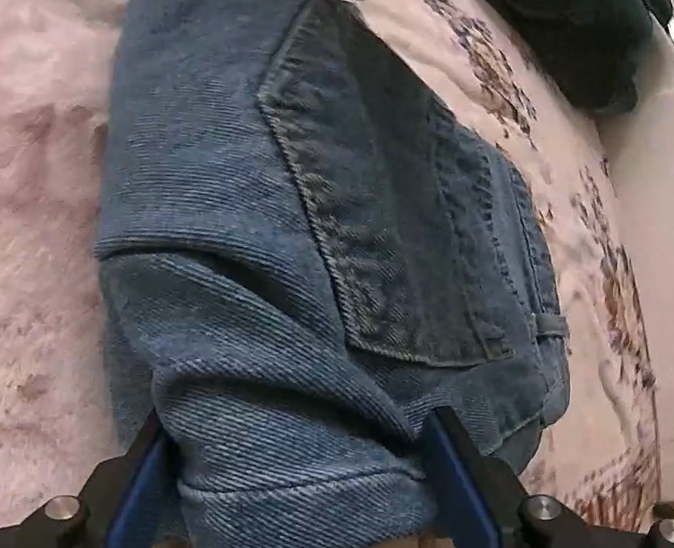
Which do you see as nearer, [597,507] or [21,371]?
[21,371]

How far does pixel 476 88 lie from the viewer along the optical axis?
0.449 meters

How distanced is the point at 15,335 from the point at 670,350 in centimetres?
105.7

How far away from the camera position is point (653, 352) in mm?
826

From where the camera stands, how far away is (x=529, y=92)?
1.967ft

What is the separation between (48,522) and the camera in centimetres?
6.1

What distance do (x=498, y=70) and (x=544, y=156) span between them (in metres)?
0.120

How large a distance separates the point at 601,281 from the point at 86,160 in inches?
24.60

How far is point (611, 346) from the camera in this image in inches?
21.59

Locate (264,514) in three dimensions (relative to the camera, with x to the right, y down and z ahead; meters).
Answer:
(-0.014, 0.049, 0.088)

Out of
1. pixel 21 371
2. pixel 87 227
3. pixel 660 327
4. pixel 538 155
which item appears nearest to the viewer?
pixel 21 371

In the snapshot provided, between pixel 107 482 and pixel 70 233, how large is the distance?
0.106m

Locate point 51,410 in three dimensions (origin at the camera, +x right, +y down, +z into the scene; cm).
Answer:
(-9.1, 4.4, 12.8)

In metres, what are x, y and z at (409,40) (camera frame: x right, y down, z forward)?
(0.066, -0.206, 0.381)

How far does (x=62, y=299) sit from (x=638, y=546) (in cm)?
17.4

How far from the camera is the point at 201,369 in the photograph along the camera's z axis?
0.093m

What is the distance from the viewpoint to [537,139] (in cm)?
54.2

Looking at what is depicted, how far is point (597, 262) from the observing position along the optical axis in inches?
22.91

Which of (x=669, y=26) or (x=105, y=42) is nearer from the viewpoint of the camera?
(x=105, y=42)

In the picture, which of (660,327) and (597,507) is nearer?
(597,507)

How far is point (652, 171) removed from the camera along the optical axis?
87.3 cm

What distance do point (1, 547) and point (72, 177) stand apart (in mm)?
137

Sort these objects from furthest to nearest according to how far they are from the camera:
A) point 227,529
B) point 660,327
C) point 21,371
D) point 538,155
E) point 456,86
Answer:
point 660,327
point 538,155
point 456,86
point 21,371
point 227,529
